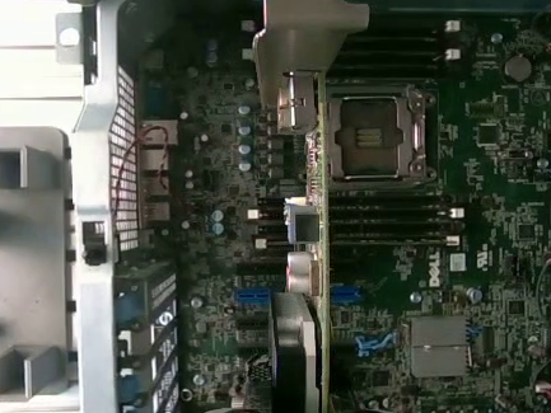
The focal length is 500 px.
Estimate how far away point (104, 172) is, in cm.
22.0
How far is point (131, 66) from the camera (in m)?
0.322
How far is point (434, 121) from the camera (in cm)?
37.5
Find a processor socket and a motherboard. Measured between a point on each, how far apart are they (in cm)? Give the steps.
Processor socket: pixel (376, 141), depth ≈ 37.1 cm
Motherboard: pixel (430, 148), depth ≈ 37.6 cm
Difference across the image ≈ 4.2 cm
Depth difference = 37.6 - 37.1 = 0.5 cm
Straight-line distance = sqrt(difference across the image^2 + depth difference^2) = sqrt(4.2^2 + 0.5^2) = 4.2 cm
